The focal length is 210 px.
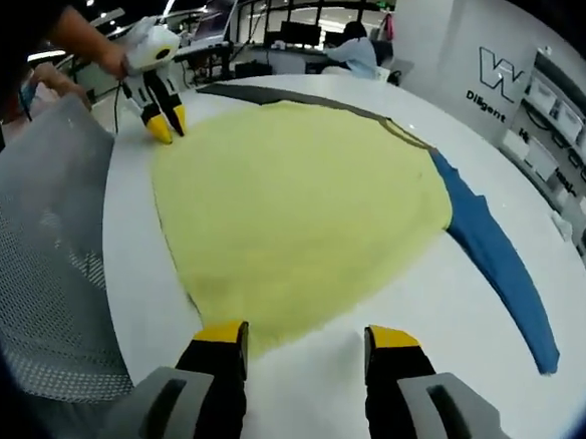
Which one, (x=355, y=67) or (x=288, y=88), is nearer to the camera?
(x=288, y=88)

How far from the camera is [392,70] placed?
1.672 metres

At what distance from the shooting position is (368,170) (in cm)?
24.1

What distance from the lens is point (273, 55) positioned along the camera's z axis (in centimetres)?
192.3

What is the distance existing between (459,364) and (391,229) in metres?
0.140

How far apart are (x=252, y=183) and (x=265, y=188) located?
0.049 ft

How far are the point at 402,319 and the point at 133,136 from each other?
0.452m

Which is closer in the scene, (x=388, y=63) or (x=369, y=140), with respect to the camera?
(x=369, y=140)

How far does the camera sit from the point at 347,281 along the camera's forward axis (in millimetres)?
145

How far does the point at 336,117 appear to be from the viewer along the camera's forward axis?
0.340 meters

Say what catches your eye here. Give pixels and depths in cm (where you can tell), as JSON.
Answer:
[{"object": "garment", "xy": [301, 208], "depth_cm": 18.8}, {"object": "grey mesh chair", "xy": [50, 259]}, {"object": "grey sleeve", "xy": [270, 96], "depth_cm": 40.5}, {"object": "blue sleeve", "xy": [497, 264]}]

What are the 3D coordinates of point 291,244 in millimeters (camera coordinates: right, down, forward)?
(-1, 19, 163)

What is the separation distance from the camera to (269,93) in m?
0.426

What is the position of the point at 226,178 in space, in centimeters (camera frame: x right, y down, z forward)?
(-6.8, -4.2, 20.8)

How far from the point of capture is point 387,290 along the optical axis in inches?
5.60

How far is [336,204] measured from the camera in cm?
19.6

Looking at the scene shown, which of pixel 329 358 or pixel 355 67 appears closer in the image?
pixel 329 358

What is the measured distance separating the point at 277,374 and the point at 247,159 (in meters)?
0.211
